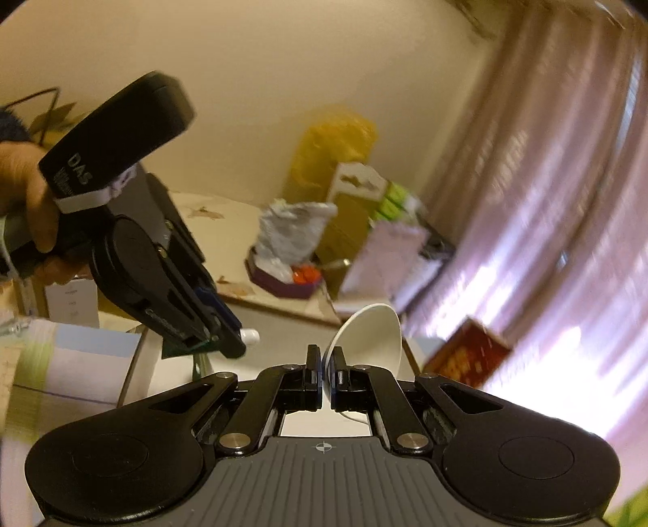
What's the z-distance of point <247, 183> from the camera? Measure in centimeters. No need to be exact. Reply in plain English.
The depth of point <247, 183> is 159 cm.
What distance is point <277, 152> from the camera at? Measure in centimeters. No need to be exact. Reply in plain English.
Relative to the camera, point <277, 152> sits at a depth of 152 cm.
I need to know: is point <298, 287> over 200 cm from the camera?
No.
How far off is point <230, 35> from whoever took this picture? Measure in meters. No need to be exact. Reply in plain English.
Measured from the camera, point <230, 35> is 1.07 m away.
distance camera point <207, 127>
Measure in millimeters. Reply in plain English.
Seen from the camera, point <207, 127> lies at a depth of 1329 mm.
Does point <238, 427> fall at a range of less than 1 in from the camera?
No.
